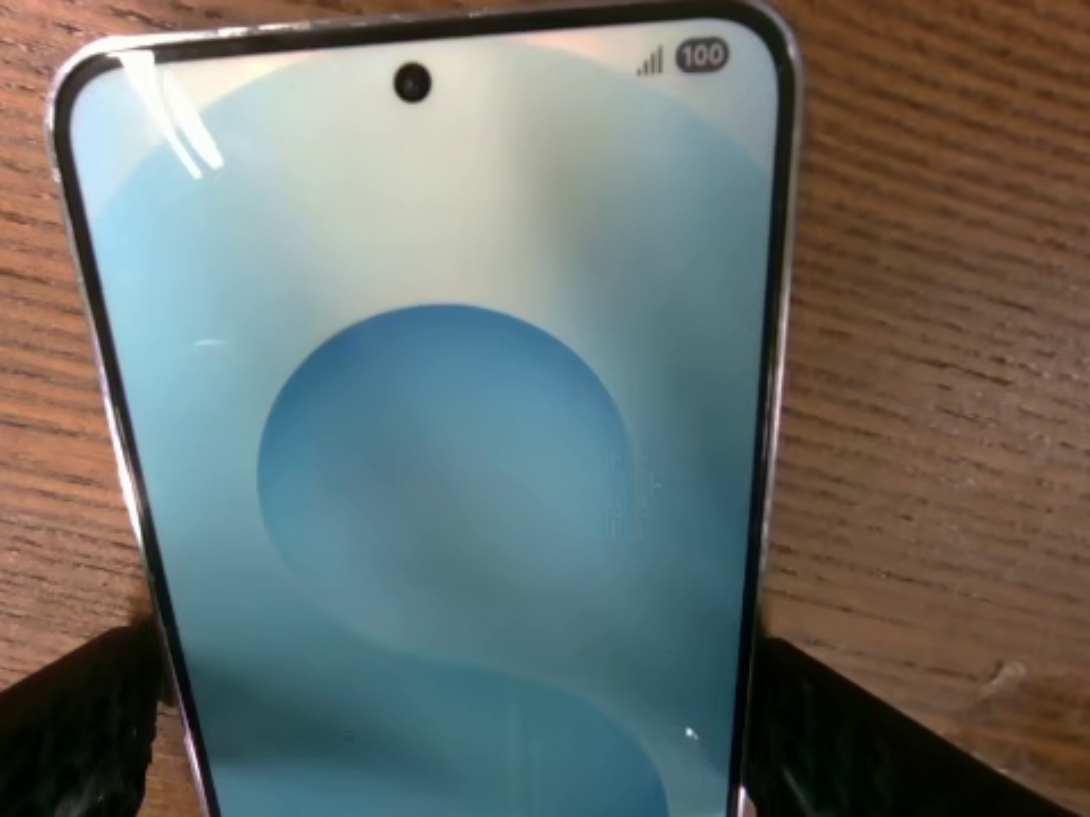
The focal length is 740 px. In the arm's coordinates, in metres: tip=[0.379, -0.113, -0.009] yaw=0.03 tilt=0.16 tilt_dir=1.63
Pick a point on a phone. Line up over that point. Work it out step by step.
Phone: at (432, 219)
Where the gripper would land: (447, 670)
Gap right in the image: about -0.001 m
Gap up in the image: about 0.057 m
Image right, in the arm's axes = (cos(yaw), sin(yaw)) = (cos(0.03), sin(0.03)) = (1.000, 0.030)
Image up, in the arm's axes = (-sin(yaw), cos(yaw)) = (-0.030, 1.000)
Move = gap right * image right + gap up * image up = -0.001 * (1.000, 0.030) + 0.057 * (-0.030, 1.000) = (-0.003, 0.057) m
Goal = tip + move = (0.379, -0.113) + (-0.003, 0.057) = (0.376, -0.056) m
Distance to move = sqrt((-0.003)^2 + 0.057^2) = 0.057 m
Lined up before moving (within 0.02 m)? 0.057 >= 0.02, so no
